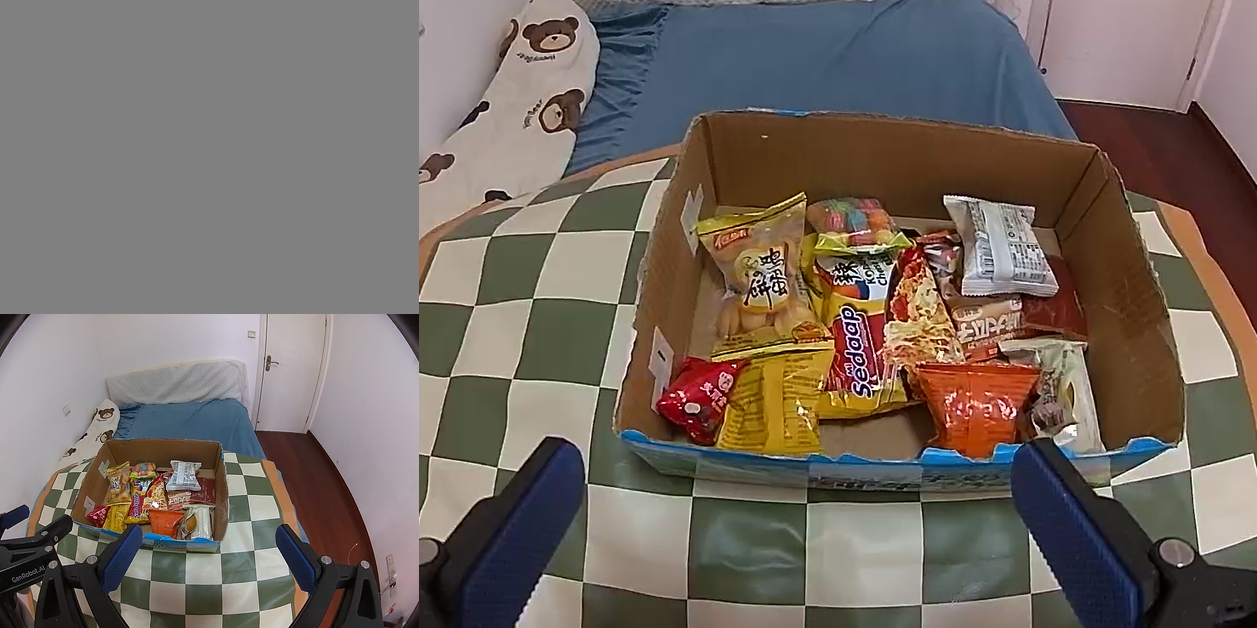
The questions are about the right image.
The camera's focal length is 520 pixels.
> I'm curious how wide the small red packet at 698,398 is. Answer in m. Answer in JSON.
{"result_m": 0.040}
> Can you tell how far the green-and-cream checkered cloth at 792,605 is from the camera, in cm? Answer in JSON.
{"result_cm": 30.3}
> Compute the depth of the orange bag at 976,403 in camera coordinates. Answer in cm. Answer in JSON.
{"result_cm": 32.1}
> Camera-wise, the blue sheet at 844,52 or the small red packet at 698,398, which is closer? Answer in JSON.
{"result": "small red packet"}
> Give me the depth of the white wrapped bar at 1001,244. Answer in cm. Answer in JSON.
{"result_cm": 37.5}
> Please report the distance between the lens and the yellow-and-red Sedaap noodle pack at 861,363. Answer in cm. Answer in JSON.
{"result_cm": 35.8}
